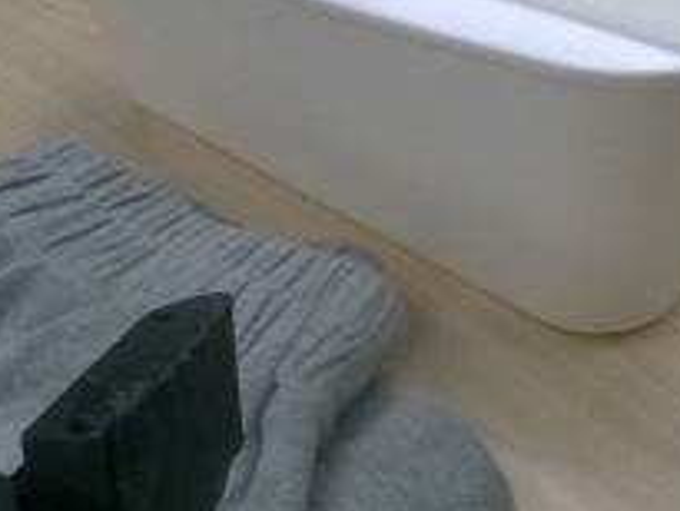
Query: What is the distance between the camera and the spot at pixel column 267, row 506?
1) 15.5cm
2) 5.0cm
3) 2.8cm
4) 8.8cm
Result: 1) 15.5cm
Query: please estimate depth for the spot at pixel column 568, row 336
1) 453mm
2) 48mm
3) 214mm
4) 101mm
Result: 3) 214mm
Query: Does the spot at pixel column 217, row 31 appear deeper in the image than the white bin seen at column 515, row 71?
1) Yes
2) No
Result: 1) Yes
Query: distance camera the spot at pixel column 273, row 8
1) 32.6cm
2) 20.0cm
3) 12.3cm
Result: 2) 20.0cm
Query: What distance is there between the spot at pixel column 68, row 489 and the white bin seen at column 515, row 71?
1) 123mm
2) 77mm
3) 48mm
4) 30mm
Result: 1) 123mm
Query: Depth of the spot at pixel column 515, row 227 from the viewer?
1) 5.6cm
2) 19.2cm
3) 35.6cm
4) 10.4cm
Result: 2) 19.2cm
